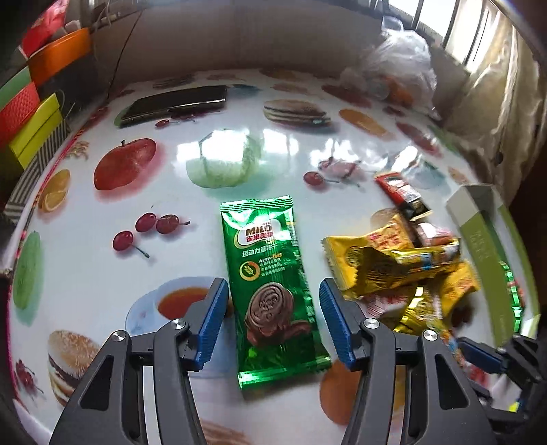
Operator: If the two vertical halves of the frame changed places, would the dark phone be found to the left of the centre line?
(1) yes
(2) no
Robot: (2) no
Operator: Someone told to hand over the left one of the green Milo biscuit packet at (266, 253) and the dark phone, as seen in this photo, gives the green Milo biscuit packet at (266, 253). Was that wrong?
(1) yes
(2) no
Robot: (1) yes
Operator: If the screen darkens row by row starting at the bottom, which of the green Milo biscuit packet at (266, 253) or the dark phone goes dark first?
(1) the dark phone
(2) the green Milo biscuit packet
Robot: (2) the green Milo biscuit packet
Operator: If the true camera distance of the dark phone were mistakenly recorded as the distance of the green Milo biscuit packet at (266, 253), would the recorded value for the green Milo biscuit packet at (266, 253) be too low or too high?
(1) too low
(2) too high
Robot: (2) too high
